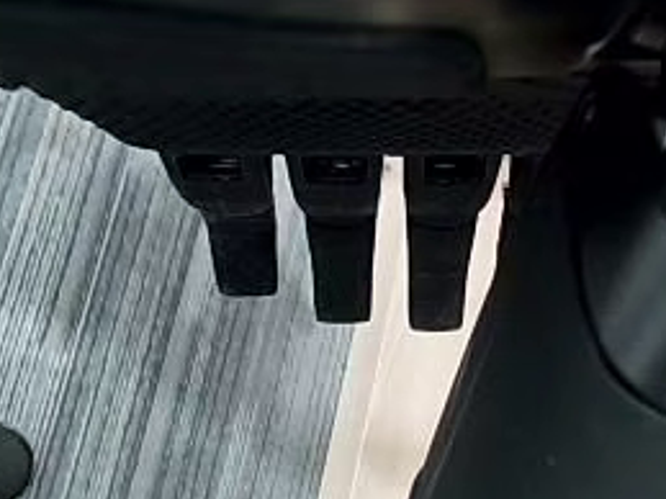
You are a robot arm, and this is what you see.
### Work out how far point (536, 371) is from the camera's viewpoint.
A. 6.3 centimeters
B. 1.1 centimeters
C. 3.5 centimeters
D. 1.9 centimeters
A

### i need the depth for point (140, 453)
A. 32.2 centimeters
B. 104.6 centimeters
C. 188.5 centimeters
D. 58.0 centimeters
D

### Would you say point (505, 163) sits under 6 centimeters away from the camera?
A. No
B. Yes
A

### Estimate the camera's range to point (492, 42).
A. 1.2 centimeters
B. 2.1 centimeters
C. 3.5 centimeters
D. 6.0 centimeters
D

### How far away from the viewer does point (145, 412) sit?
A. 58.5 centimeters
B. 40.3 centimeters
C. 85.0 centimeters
A

